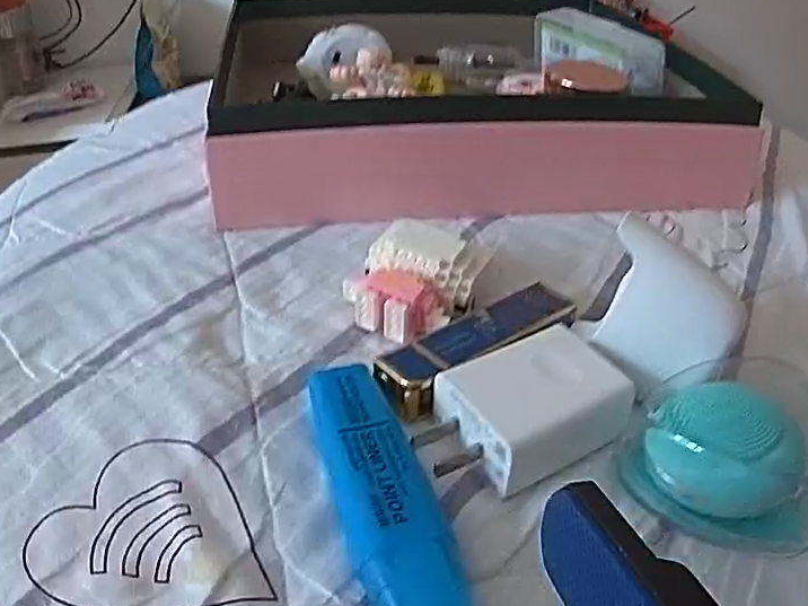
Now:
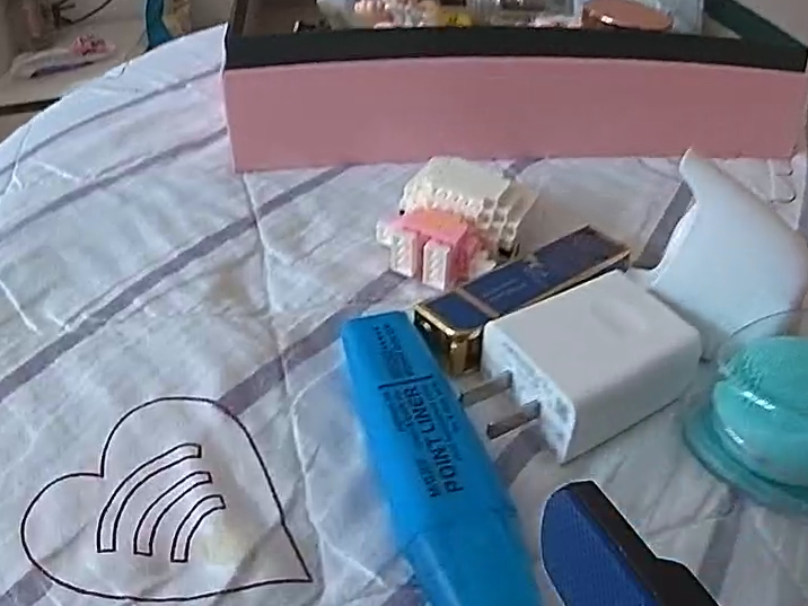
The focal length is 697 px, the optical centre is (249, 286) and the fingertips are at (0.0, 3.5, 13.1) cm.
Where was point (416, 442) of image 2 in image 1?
[369, 480]
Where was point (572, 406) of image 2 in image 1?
[509, 449]
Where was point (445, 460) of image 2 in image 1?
[393, 496]
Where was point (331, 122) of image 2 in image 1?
[305, 184]
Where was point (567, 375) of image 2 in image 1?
[506, 421]
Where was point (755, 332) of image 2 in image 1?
[686, 379]
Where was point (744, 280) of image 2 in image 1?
[677, 332]
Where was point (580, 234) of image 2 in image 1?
[531, 290]
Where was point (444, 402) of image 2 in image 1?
[395, 444]
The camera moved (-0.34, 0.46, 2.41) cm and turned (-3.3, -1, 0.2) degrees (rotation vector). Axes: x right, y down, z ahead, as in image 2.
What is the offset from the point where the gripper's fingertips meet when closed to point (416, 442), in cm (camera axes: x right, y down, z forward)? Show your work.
Match in image 1: (369, 480)
Lens distortion: small
Corrected for the turn = (369, 480) rotated by (3.3, 1, -0.2) degrees = (380, 437)
Shift in x = 380 - 416 = -36 px
Pixels from centre = 380 - 249 = 131 px
Depth = (focal length × move right - pixels from centre × move ahead) / shift = (697 × (-0.34) - 131 × 2.41) / (-36) = (-236.98 - 315.71) / (-36) = -552.69 / (-36) = 15.4 cm
Right of the camera ≈ 3.8 cm
Down from the camera ≈ 3.6 cm
Offset = (right, down, depth) - fingertips = (3.8, 3.6, 15.4) - (0.0, 3.5, 13.1) = (3.8, 0.1, 2.3) cm
Between the fingers? no
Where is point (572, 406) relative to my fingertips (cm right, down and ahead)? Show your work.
Match in image 1: (509, 449)
Lens distortion: too large to triangulate
Depth by eye ≈ 15.0 cm
Right of the camera ≈ 7.6 cm
Down from the camera ≈ 2.8 cm
Offset = (right, down, depth) - fingertips = (7.6, 2.8, 15.0) - (0.0, 3.5, 13.1) = (7.6, -0.7, 1.9) cm
Between the fingers? no
